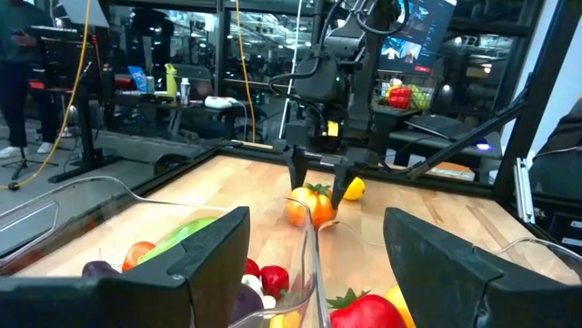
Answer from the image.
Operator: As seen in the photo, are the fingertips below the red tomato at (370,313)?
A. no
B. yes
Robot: A
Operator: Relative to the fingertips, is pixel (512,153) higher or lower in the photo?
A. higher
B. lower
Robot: A
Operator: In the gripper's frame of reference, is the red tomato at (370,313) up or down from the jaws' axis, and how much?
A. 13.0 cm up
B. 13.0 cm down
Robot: B
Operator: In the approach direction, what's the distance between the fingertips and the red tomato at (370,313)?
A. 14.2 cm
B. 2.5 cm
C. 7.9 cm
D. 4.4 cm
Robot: C
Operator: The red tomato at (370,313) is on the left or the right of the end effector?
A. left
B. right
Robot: B
